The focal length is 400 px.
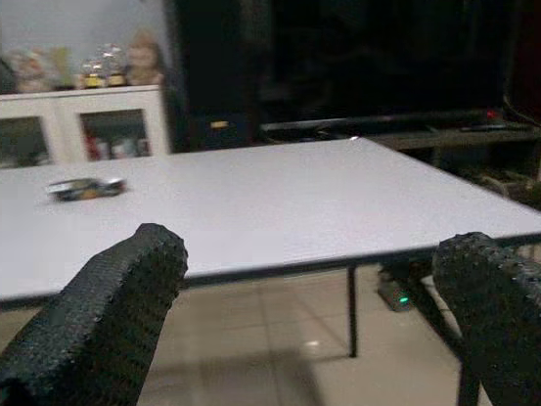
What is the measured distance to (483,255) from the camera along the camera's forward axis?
83 millimetres

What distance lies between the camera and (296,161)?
85.5 cm

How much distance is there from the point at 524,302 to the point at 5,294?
49.5cm

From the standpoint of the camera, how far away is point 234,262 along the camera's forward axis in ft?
1.53

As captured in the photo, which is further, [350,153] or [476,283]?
[350,153]

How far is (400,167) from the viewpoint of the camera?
0.78 m

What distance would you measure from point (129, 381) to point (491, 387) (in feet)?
0.24

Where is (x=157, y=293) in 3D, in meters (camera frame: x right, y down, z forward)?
(-0.025, 0.020, 0.088)

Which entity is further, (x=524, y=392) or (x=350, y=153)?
(x=350, y=153)

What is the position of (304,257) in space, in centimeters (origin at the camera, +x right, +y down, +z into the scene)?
(4.1, 6.5, 46.5)

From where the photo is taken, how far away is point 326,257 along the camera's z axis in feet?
1.52

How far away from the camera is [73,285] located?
7.2cm

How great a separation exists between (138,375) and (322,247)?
41.8cm

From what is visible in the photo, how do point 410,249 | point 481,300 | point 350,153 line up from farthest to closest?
point 350,153, point 410,249, point 481,300

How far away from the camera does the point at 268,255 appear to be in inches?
18.62

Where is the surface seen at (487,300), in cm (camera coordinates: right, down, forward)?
(4.6, 2.1, 8.0)

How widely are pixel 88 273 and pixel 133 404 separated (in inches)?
1.07

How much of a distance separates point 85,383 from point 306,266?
0.41 m

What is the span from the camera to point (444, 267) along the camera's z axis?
9.8 cm

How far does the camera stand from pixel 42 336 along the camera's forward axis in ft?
0.20

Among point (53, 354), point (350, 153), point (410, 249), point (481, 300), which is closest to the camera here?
point (53, 354)

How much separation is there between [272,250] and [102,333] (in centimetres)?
42.3

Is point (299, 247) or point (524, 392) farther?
point (299, 247)
